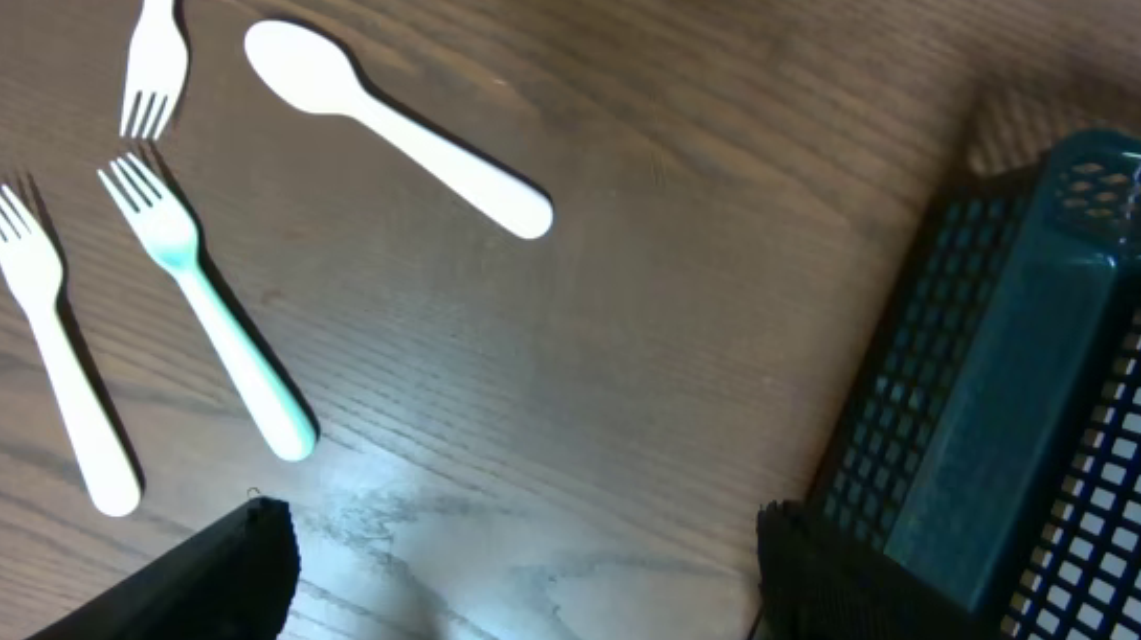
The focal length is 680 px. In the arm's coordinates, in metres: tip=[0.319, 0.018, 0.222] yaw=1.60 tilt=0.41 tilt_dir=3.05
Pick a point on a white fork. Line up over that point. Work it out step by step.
White fork: pixel (24, 249)
Where the gripper would land: (491, 341)
Offset right in the image ≈ -0.220 m
Offset up in the image ≈ 0.041 m
Image right, in the arm's axes = (cos(yaw), sin(yaw)) = (cos(1.60), sin(1.60)) = (-0.029, 1.000)
Image up, in the arm's axes = (-sin(yaw), cos(yaw)) = (-1.000, -0.029)
Move = offset right × image right + offset up × image up = -0.220 × (-0.029, 1.000) + 0.041 × (-1.000, -0.029) = (-0.035, -0.221) m
New position = tip + move = (0.319, 0.018) + (-0.035, -0.221) = (0.284, -0.203) m
Distance to move = √((-0.035)² + (-0.221)²) = 0.224 m
Lined up already (within 0.02 m)? 0.224 ≥ 0.02, so no
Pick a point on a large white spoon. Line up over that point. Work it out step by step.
Large white spoon: pixel (298, 61)
Where the gripper would land: (491, 341)
Offset right in the image ≈ -0.091 m
Offset up in the image ≈ 0.130 m
Image right, in the arm's axes = (cos(yaw), sin(yaw)) = (cos(1.60), sin(1.60)) = (-0.029, 1.000)
Image up, in the arm's axes = (-sin(yaw), cos(yaw)) = (-1.000, -0.029)
Move = offset right × image right + offset up × image up = -0.091 × (-0.029, 1.000) + 0.130 × (-1.000, -0.029) = (-0.127, -0.095) m
New position = tip + move = (0.319, 0.018) + (-0.127, -0.095) = (0.192, -0.077) m
Distance to move = √((-0.127)² + (-0.095)²) = 0.159 m
Lined up already (within 0.02 m)? 0.159 ≥ 0.02, so no
